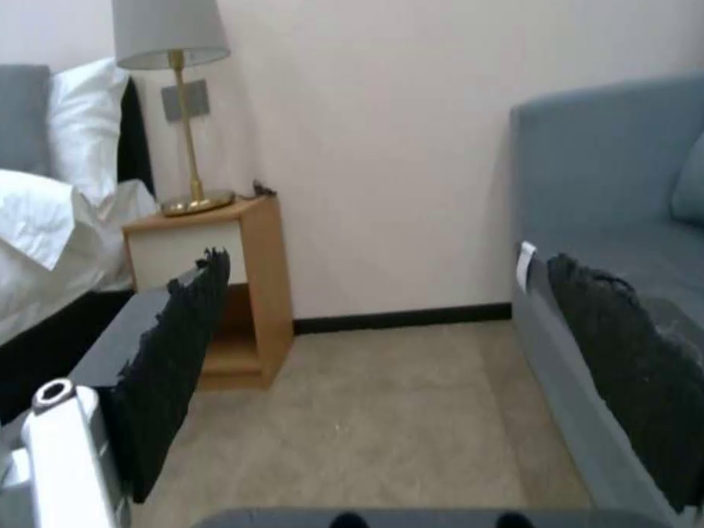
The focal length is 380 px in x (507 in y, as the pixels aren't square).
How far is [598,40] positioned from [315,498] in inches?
50.56

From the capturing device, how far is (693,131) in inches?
38.92

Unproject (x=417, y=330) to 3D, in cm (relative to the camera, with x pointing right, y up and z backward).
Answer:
(24.6, -18.7, -140.4)

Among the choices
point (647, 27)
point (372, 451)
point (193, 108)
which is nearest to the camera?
point (372, 451)

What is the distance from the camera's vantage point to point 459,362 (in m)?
1.182

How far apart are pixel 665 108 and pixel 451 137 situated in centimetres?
57.7

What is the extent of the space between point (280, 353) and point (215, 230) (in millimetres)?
409

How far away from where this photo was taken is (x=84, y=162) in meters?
1.176

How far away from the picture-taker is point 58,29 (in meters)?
1.394

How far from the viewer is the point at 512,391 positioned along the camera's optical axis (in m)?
1.035

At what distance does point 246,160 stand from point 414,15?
27.63 inches

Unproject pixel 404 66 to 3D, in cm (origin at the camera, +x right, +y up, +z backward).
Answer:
(17.6, 49.7, -125.4)

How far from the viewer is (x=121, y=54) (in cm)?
105.9

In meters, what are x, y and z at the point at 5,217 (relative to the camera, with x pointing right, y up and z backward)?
(-0.772, 0.078, -0.833)

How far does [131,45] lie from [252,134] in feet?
1.422

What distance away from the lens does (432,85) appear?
4.108ft

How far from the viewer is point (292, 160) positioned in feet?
4.510

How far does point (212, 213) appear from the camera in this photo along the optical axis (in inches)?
43.86

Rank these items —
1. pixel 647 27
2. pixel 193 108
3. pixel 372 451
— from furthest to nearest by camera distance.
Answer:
pixel 193 108 → pixel 647 27 → pixel 372 451

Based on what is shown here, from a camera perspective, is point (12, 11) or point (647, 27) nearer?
point (647, 27)

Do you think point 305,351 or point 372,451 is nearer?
point 372,451

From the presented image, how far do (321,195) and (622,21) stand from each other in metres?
1.034

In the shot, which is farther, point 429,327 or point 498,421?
point 429,327
